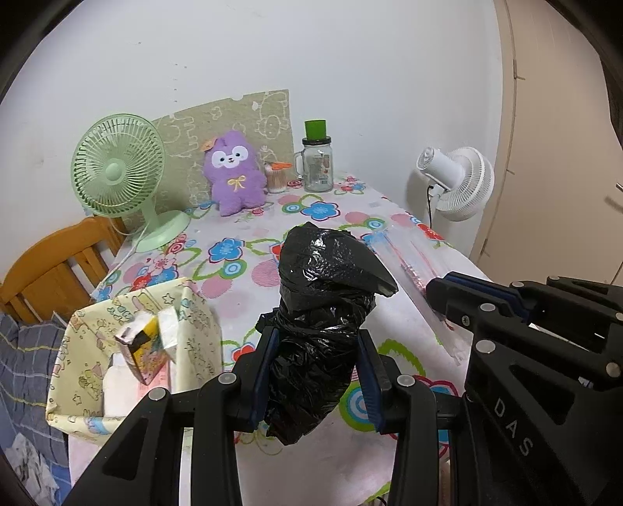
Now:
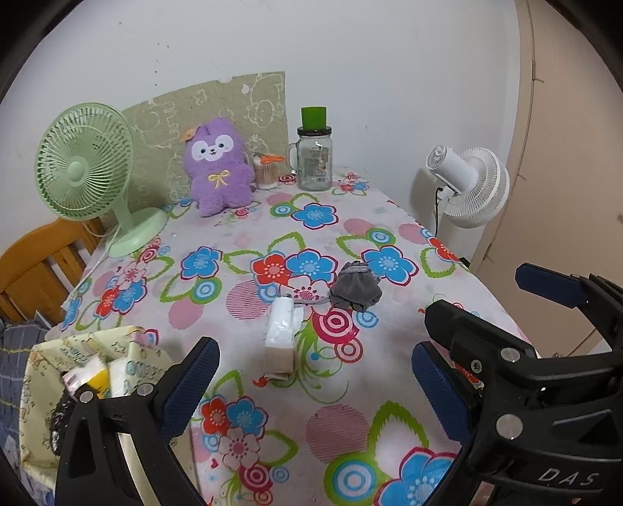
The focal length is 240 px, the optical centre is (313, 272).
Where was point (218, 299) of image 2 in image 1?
[245, 274]
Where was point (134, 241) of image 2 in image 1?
[159, 238]
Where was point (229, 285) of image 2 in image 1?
[253, 264]
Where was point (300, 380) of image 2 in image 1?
hidden
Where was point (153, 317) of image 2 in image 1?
hidden
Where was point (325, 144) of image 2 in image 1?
[326, 152]
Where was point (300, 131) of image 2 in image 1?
[304, 141]
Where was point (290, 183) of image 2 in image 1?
[297, 187]
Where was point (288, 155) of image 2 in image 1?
[294, 163]
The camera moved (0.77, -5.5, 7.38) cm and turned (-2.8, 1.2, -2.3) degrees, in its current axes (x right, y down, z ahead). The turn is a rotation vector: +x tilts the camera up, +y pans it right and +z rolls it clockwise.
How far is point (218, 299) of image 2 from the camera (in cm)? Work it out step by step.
Same point in image 1: (245, 274)
Lens distortion: too large to triangulate
Depth by eye ≈ 29.9 cm
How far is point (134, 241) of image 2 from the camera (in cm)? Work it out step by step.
Same point in image 1: (159, 238)
Lens distortion: too large to triangulate
Depth by eye ≈ 39.0 cm
